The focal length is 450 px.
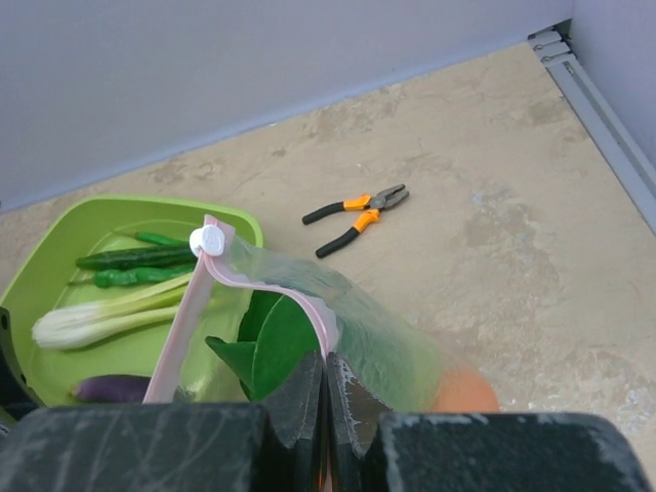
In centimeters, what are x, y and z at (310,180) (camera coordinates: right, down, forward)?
(-2.6, -9.3, 64.0)

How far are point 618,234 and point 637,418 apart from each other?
0.191 metres

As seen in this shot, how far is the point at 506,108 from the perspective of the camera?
604 mm

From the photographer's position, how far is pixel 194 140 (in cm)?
75.8

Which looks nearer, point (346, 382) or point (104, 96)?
point (346, 382)

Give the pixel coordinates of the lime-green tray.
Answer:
[58, 256]

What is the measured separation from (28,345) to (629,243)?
2.445 feet

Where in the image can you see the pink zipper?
(197, 308)

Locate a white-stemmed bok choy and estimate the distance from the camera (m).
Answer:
(94, 320), 0.573 m

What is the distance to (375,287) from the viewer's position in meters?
0.523

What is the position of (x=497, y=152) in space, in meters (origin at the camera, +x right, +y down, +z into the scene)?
(0.218, -0.121, 0.571)

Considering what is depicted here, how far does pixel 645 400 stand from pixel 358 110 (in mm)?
515

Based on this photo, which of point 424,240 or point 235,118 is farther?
point 235,118

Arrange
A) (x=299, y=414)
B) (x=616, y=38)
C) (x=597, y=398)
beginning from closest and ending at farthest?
(x=299, y=414), (x=597, y=398), (x=616, y=38)

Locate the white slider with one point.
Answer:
(207, 241)

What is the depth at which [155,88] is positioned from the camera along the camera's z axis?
67.9 centimetres

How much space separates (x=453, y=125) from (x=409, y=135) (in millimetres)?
61

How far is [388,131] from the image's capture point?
0.646m

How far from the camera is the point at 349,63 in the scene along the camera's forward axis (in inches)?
26.81

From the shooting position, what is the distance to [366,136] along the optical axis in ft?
2.139

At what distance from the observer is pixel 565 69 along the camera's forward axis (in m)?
0.632

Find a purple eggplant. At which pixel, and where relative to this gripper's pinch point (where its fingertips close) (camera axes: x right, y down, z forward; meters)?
(110, 387), offset (-0.247, 0.124, 0.356)
